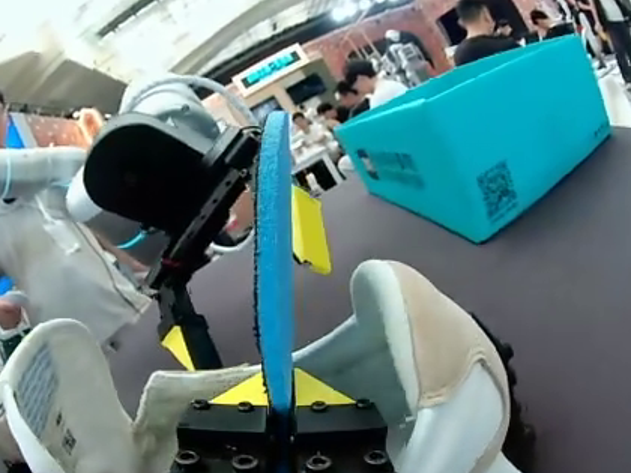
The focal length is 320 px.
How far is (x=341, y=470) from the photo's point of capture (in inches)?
2.32

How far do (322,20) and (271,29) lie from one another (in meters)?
1.155

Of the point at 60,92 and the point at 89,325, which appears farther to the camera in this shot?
the point at 60,92

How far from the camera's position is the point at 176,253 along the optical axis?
0.202 meters

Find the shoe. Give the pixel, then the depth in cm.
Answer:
(427, 367), 7.7 cm

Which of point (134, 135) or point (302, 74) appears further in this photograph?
point (302, 74)

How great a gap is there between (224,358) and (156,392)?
249mm

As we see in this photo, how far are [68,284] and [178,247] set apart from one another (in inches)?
30.96

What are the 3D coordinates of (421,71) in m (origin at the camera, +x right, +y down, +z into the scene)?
(1.604, -2.433, 4.038)

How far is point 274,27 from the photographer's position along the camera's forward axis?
19.575 ft

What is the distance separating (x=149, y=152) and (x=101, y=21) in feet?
21.479

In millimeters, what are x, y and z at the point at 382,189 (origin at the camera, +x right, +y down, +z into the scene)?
(109, -75, 501)

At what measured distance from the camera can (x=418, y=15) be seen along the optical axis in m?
5.225

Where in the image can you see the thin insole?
[275, 231]

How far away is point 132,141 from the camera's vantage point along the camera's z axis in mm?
164

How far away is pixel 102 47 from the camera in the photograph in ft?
14.548

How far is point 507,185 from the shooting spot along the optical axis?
0.259m

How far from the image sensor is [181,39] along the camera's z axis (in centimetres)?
546.9

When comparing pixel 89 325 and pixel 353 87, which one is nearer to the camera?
pixel 89 325
